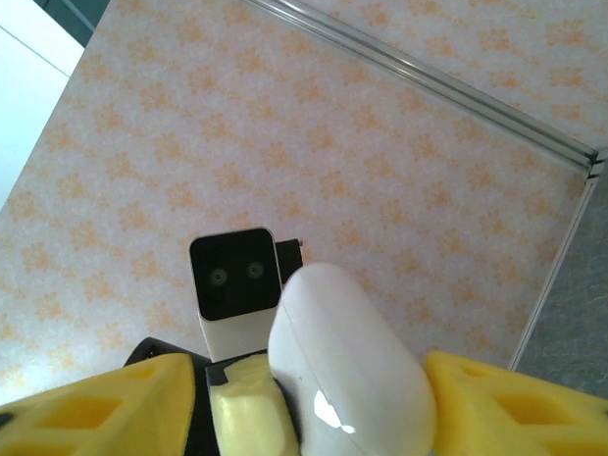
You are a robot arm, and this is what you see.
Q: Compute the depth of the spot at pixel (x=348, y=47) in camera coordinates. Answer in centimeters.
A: 71.6 centimetres
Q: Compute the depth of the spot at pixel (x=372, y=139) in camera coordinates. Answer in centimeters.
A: 72.7 centimetres
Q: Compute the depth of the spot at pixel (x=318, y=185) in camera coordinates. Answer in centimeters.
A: 72.0 centimetres
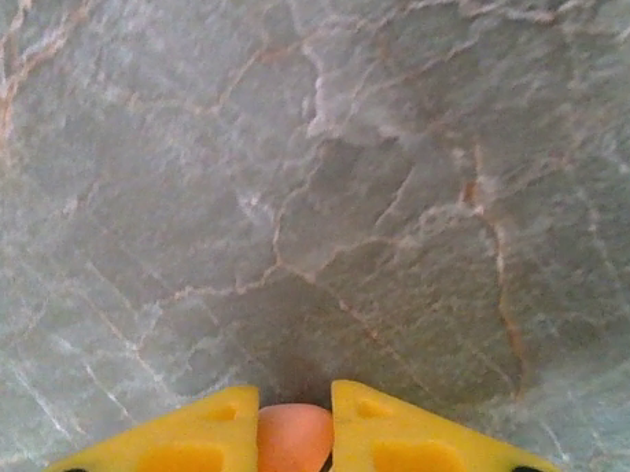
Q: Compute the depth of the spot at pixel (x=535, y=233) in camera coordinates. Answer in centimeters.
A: 7.5 centimetres
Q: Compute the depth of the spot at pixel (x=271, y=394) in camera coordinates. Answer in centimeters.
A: 10.1 centimetres
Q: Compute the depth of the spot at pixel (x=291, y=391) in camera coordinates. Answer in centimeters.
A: 10.0 centimetres
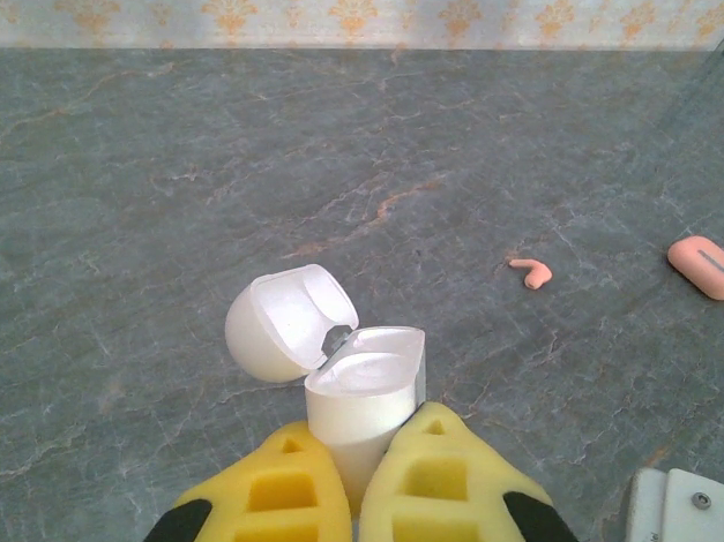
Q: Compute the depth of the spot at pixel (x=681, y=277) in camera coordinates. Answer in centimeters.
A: 39.1 centimetres
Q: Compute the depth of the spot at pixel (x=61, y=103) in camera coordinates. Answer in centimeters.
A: 41.4 centimetres
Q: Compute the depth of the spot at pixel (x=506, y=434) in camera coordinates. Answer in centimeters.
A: 28.2 centimetres
